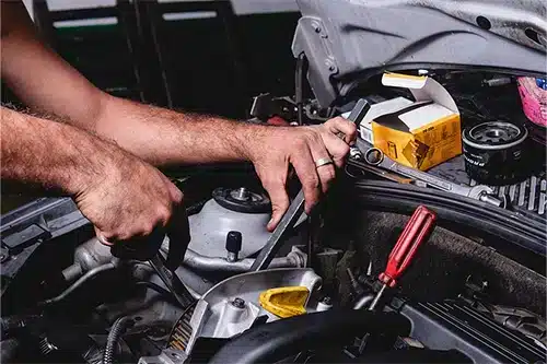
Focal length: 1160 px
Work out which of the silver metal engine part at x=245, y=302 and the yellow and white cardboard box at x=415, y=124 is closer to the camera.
silver metal engine part

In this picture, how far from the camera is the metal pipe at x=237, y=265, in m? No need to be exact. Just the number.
1.5

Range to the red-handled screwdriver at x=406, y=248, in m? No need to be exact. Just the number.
1.4

